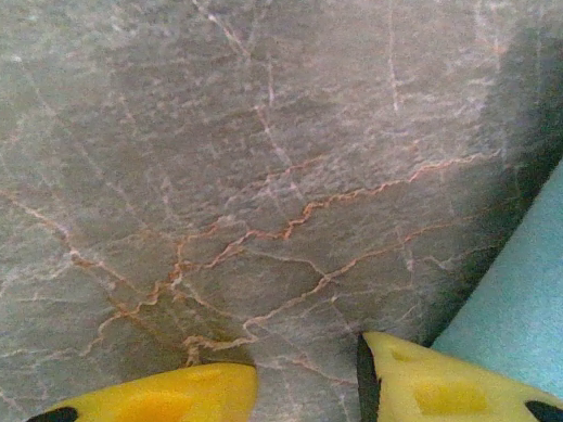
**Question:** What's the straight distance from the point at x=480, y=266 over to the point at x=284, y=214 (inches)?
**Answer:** 1.7

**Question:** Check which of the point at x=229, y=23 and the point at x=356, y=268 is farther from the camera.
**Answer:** point at x=356, y=268

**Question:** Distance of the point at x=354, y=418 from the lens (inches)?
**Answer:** 4.2

